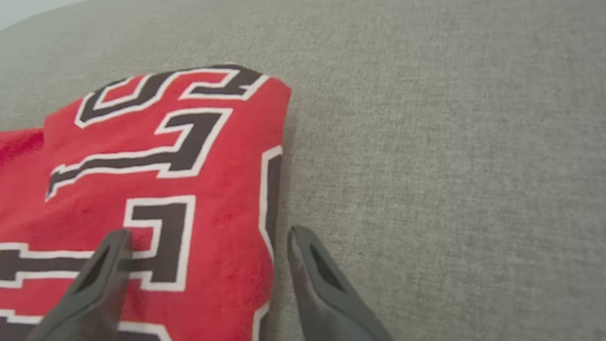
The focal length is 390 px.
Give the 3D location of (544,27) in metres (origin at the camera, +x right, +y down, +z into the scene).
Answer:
(0.085, -0.050, 0.167)

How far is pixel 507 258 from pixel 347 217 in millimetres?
40

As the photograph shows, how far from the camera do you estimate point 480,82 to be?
150 millimetres

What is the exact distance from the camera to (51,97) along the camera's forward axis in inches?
8.66

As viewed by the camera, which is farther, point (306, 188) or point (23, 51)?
point (23, 51)

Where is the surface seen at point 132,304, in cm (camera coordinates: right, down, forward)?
(-4.1, 3.2, 8.7)

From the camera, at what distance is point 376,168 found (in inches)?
5.15

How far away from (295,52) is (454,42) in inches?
2.54

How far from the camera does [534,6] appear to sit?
17.8cm

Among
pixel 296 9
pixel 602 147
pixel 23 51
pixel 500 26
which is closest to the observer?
pixel 602 147

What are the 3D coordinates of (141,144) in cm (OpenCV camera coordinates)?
(-5.1, -0.9, 12.0)

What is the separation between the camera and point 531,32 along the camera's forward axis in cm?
16.6

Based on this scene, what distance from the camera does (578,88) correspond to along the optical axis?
0.139 meters

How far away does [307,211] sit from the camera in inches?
4.86

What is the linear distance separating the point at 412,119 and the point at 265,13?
0.421ft

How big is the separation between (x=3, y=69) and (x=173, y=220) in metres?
0.298

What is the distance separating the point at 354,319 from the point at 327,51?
0.450 feet

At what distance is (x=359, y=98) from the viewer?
0.517 ft

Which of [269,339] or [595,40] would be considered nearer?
[269,339]

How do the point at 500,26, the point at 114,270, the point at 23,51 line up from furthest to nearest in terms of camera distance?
1. the point at 23,51
2. the point at 500,26
3. the point at 114,270

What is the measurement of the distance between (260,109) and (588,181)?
90 millimetres

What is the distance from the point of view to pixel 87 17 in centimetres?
33.5

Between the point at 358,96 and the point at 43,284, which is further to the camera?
the point at 358,96
